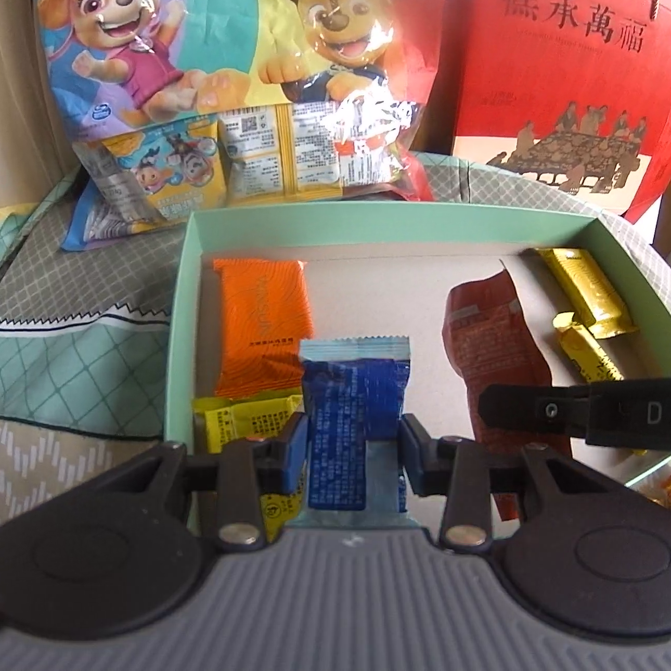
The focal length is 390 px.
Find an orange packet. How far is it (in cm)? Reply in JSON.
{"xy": [265, 308], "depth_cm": 24.8}
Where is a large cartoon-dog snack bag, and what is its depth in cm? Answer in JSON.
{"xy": [195, 101], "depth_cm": 24.8}
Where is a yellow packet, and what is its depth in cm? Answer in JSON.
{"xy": [600, 308], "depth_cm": 29.1}
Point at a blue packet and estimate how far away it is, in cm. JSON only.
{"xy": [354, 381], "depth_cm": 15.4}
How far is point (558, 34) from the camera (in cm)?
28.2
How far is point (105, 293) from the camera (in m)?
0.261
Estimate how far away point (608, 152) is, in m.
0.420
